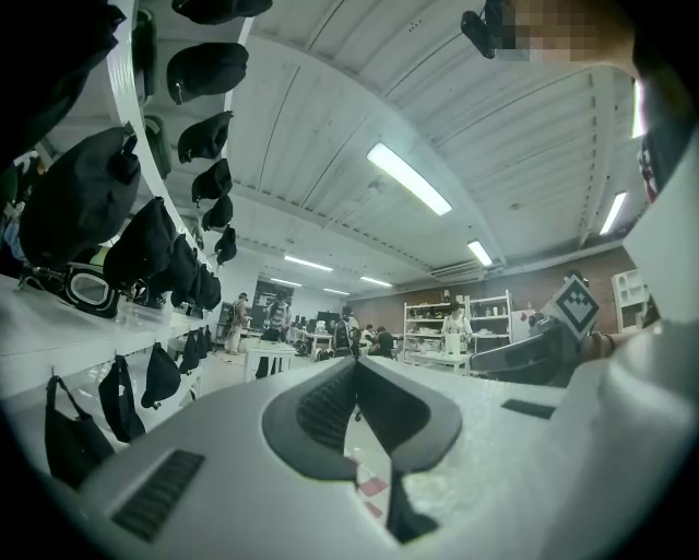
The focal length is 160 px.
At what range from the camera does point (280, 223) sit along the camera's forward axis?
2.974 metres

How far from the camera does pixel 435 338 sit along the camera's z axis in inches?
159.92

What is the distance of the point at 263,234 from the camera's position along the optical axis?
342.1cm

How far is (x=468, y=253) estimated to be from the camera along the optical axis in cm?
331.8

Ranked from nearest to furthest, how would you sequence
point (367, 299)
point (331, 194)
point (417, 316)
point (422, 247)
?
point (331, 194)
point (422, 247)
point (417, 316)
point (367, 299)

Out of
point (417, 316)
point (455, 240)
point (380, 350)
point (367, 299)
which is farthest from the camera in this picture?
point (367, 299)

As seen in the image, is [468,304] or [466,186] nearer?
[466,186]

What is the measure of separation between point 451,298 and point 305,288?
13.754ft

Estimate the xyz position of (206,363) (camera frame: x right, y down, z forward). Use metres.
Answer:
(-2.687, 1.630, 2.278)

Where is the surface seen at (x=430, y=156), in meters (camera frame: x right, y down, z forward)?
(0.759, -1.140, 1.284)

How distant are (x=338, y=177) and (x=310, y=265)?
2.257 metres

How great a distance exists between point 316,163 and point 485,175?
2.016 meters

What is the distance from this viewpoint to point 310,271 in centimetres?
465.0

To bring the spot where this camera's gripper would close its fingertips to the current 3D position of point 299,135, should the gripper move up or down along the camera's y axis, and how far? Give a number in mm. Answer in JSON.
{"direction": "up", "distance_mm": 1511}

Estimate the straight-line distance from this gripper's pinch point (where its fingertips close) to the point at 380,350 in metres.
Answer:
4.169

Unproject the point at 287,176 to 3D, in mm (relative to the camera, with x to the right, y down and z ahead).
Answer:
(-838, -1319, 1910)

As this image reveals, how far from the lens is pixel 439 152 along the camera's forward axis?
1318 millimetres

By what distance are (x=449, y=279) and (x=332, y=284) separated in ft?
10.961

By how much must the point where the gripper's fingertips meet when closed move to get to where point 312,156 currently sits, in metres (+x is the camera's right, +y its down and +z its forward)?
(-0.447, -1.423, 1.517)

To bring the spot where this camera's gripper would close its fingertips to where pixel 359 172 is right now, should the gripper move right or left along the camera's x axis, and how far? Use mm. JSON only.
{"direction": "right", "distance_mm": 96}

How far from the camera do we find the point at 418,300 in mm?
4759

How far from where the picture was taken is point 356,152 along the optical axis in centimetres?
153.6

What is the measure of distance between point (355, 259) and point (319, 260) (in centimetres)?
105.5

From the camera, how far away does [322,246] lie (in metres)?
3.760

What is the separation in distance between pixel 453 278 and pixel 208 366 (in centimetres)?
592.8

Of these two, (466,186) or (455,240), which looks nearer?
(466,186)

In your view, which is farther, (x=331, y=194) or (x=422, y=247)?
(x=422, y=247)
